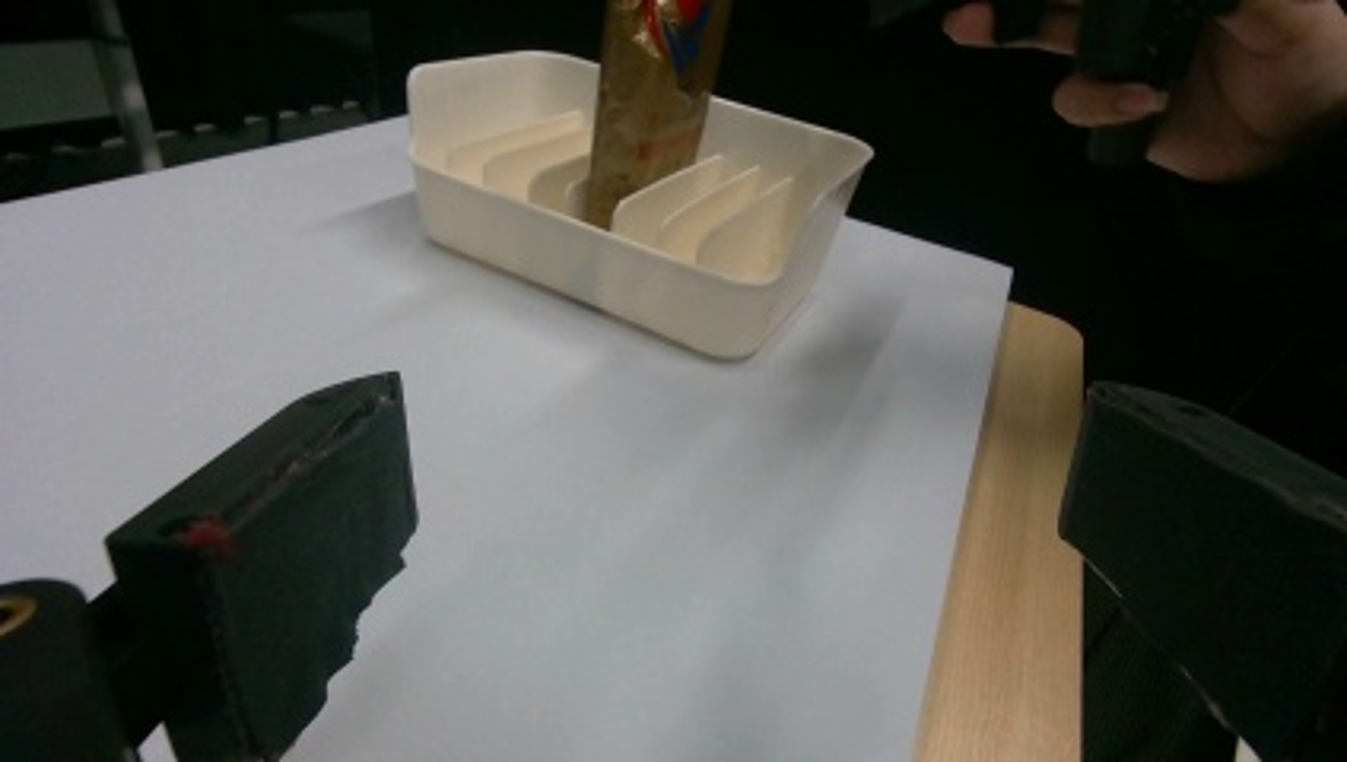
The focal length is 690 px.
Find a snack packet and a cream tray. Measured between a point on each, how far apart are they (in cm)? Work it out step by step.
Snack packet: at (662, 33), depth ≈ 30.6 cm
Cream tray: at (703, 265), depth ≈ 32.1 cm
Offset in the image plane ≈ 10.3 cm
Depth offset = 32.1 - 30.6 = 1.5 cm
Straight-line distance = √(offset in the image plane² + depth offset²) = √(10.3² + 1.5²) = 10.4 cm
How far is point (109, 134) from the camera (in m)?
1.771
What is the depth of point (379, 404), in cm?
8.2
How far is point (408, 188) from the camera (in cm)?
45.9
